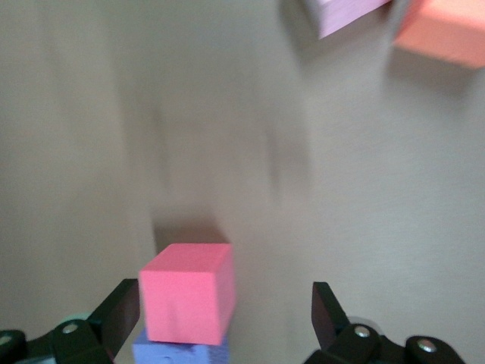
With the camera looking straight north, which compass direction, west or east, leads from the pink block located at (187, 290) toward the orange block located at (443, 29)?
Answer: east
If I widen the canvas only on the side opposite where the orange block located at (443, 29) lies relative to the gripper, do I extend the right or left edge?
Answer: left
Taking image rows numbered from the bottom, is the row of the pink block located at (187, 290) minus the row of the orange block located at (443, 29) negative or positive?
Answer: negative
